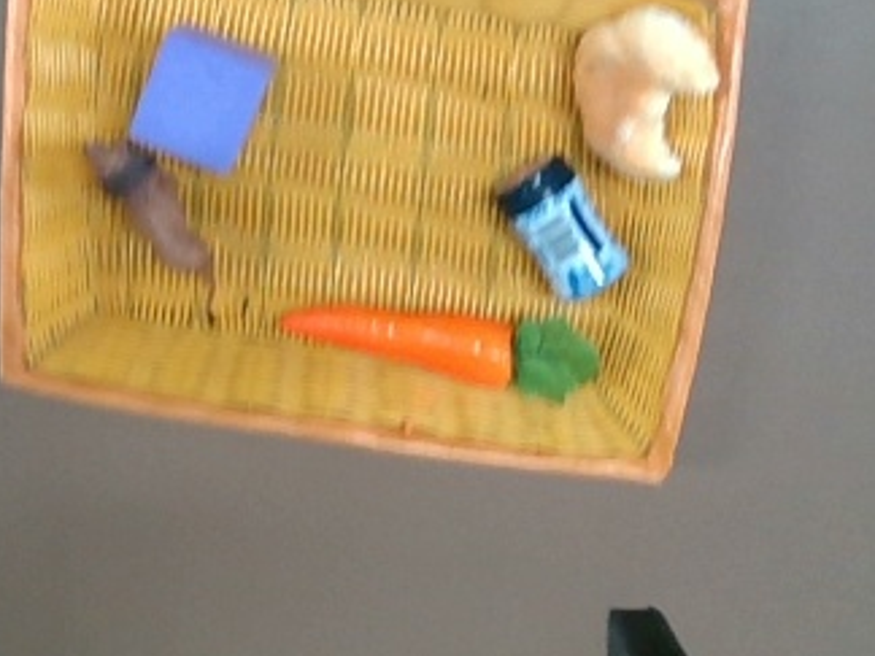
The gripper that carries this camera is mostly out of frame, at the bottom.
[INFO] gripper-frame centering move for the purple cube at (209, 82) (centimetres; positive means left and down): (7, -10)
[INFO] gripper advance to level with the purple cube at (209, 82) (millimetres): 412
